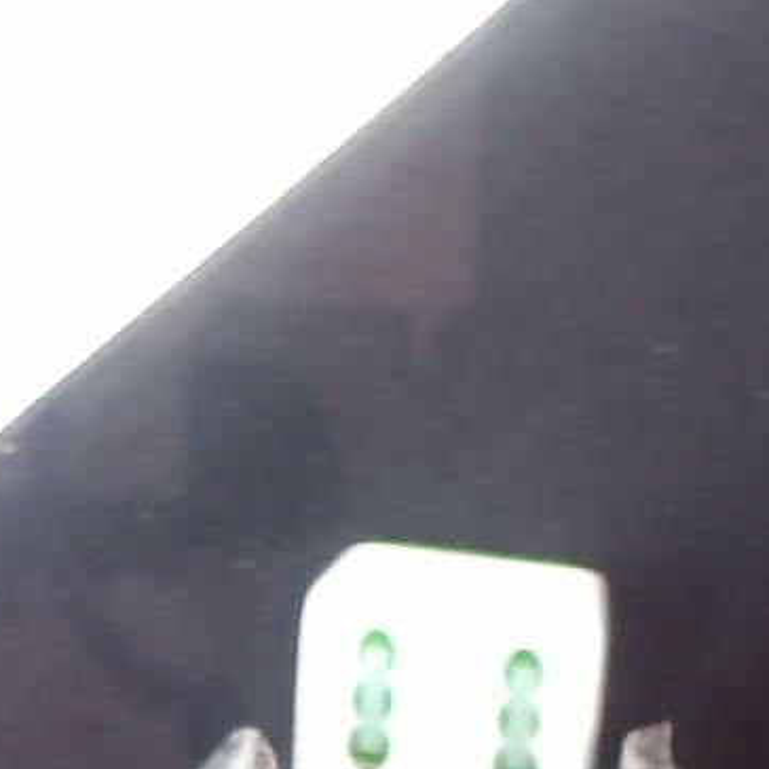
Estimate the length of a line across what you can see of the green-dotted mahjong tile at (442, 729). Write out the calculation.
Actual size ≈ 3.4 cm
Edge pixels: (297, 722), (595, 738)
Size in the image = √((595 − 297)² + (738 − 722)²) = 298 px
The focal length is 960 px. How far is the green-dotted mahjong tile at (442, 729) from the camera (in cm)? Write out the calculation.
Depth = focal length × actual size / size in the image = 960 × 3.4 / 298 = 11.0 cm
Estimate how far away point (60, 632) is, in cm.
13.5
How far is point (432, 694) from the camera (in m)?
0.11
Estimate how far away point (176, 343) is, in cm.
12.9
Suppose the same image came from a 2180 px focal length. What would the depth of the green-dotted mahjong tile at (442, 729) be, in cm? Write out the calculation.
Depth = focal length × actual size / size in the image = 2180 × 3.4 / 298 = 24.9 cm
